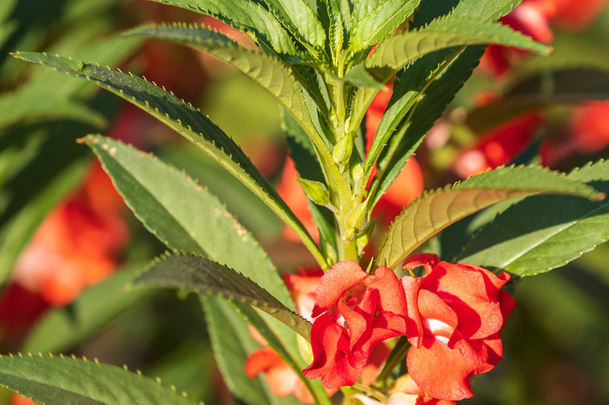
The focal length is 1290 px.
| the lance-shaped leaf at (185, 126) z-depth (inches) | 13 |
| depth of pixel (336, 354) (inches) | 13 |
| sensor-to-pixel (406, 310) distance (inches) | 13 |
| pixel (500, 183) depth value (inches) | 12 |
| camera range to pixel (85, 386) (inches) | 15 |
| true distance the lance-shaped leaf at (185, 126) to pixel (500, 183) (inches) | 3 |
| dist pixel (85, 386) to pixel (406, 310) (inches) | 4 |
